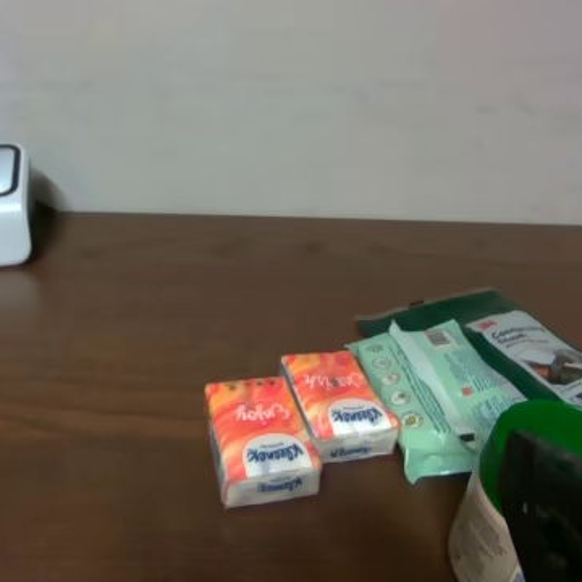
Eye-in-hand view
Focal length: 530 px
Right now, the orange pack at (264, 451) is 0.194 m from the gripper tips.
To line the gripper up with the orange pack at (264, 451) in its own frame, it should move 0.020 m to the right and 0.125 m down.
